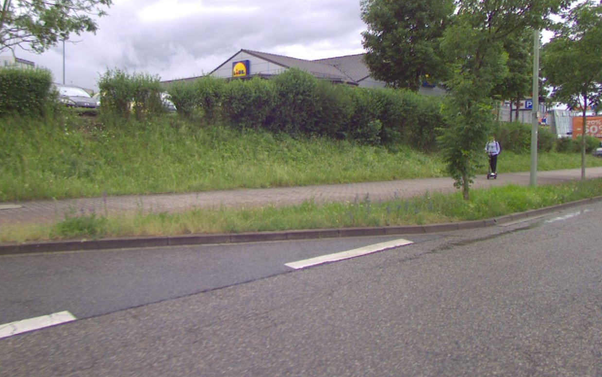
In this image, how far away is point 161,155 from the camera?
15.3m

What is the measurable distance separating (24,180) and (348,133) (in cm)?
1674

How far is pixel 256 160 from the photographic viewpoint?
17.6m

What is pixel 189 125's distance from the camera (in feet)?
59.3

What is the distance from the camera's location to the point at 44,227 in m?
6.59

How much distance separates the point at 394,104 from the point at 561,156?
2799 centimetres

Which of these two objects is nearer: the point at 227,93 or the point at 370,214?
the point at 370,214

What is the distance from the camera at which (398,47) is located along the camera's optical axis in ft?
107

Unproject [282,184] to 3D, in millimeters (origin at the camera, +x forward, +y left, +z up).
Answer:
(15445, 602, 119)

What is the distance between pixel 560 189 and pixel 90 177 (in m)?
14.0

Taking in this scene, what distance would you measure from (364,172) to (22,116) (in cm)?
1240

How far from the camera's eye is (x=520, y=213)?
479 inches

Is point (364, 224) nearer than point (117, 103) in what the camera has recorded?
Yes

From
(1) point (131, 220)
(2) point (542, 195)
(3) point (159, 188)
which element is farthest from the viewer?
(2) point (542, 195)

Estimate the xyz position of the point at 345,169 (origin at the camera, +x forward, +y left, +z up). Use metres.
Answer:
(18.34, -1.61, 0.69)

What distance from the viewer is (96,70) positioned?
15203mm

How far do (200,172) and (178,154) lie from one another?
1.09m

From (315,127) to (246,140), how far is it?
15.5ft

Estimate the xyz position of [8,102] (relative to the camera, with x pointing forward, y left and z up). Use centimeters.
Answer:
(1320, 863, 241)

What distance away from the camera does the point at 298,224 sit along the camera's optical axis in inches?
333

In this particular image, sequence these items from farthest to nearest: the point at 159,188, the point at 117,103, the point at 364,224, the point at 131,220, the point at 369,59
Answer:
the point at 369,59 > the point at 117,103 > the point at 159,188 > the point at 364,224 > the point at 131,220

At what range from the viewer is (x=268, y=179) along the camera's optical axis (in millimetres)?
15378

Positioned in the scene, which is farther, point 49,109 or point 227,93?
point 227,93
